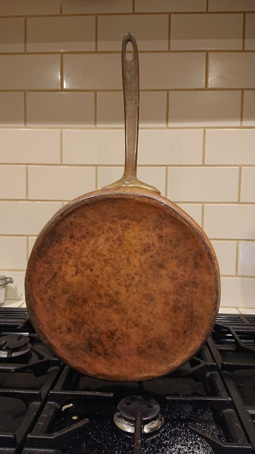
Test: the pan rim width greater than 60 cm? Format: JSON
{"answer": false}
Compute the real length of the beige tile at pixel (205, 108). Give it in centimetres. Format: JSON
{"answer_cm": 15.3}
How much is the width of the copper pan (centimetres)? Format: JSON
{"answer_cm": 28.3}
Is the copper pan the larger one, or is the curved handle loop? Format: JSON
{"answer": "copper pan"}
